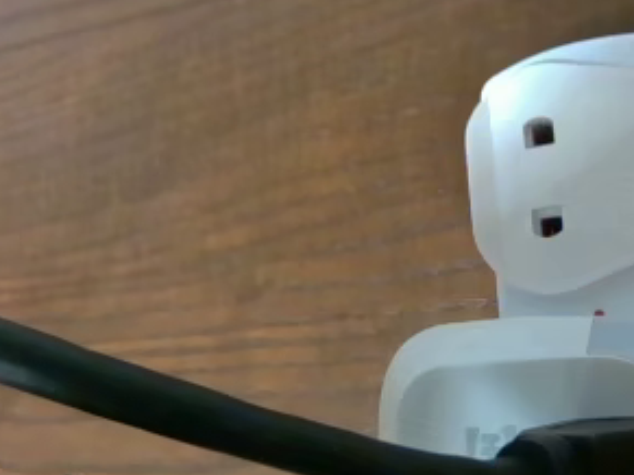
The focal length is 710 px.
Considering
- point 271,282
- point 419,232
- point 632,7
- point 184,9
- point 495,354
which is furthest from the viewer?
point 184,9

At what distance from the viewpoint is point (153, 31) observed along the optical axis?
244mm

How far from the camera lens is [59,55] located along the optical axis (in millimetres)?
267

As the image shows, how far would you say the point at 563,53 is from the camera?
0.466 feet

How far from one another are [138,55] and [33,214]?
68 mm

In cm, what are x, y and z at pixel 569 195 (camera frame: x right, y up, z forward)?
(5.0, 0.8, 13.4)

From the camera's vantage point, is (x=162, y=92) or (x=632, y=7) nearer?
(x=632, y=7)

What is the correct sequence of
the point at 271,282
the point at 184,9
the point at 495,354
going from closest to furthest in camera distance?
the point at 495,354 → the point at 271,282 → the point at 184,9

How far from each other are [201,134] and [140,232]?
0.123 ft

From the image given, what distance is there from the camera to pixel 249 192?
0.704ft

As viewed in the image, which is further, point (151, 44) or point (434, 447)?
point (151, 44)

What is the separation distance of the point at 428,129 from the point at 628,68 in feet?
0.202

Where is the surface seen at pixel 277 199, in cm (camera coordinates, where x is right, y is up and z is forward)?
(-1.0, 1.1, 20.9)

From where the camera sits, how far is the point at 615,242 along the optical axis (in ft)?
0.420

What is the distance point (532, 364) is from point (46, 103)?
217 millimetres

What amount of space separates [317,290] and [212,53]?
8.4 centimetres

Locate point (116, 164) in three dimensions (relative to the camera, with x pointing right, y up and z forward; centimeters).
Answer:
(-6.4, 2.3, 24.6)

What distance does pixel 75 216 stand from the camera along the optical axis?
0.832 feet

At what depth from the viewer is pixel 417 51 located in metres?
0.190

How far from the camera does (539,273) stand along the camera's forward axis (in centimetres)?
13.6

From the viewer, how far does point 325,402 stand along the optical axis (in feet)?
0.629

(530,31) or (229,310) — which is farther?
(229,310)

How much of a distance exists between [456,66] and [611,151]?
6.3 cm
